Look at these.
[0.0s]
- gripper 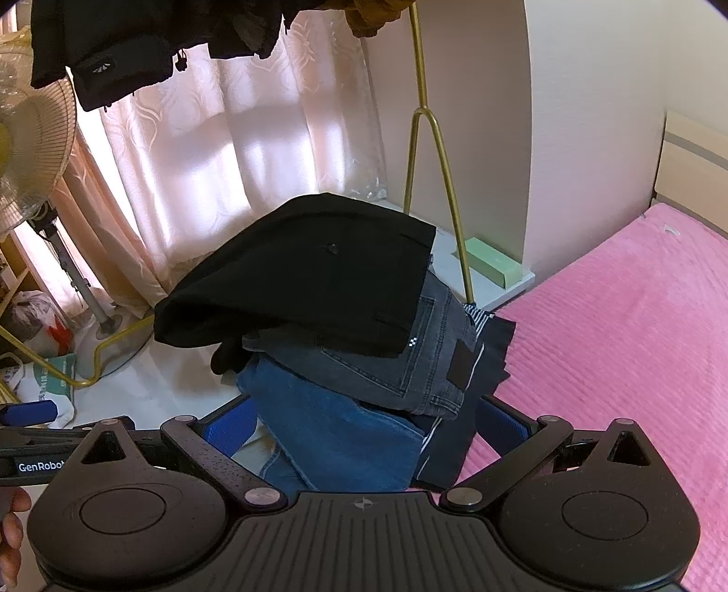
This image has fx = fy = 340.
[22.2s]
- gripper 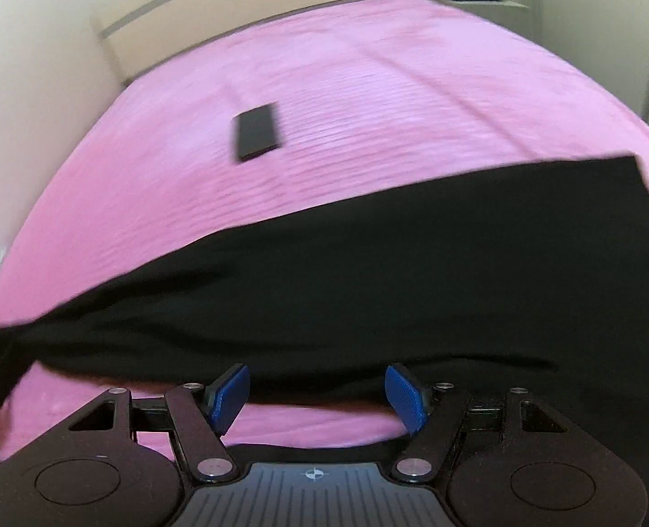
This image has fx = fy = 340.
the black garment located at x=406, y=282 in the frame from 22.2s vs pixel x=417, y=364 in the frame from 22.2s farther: black garment located at x=406, y=282 in the frame from 22.2s
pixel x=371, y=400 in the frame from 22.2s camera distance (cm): 19.8
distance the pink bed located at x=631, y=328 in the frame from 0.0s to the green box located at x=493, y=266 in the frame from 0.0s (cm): 40.9
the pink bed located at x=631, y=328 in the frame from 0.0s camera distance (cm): 65.7
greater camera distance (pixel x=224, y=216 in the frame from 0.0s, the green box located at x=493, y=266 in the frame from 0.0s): pixel x=224, y=216 in the frame from 0.0s
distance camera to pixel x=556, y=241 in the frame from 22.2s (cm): 22.9
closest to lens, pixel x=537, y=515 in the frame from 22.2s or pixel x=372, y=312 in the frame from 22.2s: pixel x=537, y=515 in the frame from 22.2s
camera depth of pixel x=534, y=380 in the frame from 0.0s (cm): 61.6
